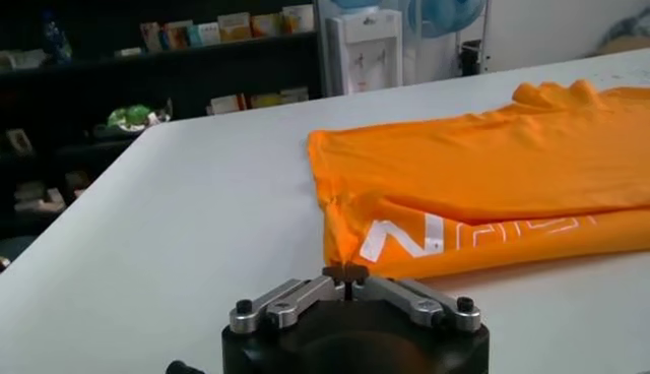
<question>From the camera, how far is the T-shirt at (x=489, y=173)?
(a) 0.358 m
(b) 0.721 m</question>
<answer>a</answer>
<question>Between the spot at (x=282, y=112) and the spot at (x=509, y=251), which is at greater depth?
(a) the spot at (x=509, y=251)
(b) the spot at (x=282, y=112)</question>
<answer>b</answer>
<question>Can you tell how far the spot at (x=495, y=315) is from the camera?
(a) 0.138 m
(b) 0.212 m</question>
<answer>b</answer>
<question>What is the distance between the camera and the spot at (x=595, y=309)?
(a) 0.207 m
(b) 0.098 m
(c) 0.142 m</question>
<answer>a</answer>
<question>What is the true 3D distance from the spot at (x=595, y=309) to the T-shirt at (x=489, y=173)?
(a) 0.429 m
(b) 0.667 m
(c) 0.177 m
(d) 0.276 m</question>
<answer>c</answer>
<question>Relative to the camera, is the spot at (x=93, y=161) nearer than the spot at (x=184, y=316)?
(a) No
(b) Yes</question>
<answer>a</answer>
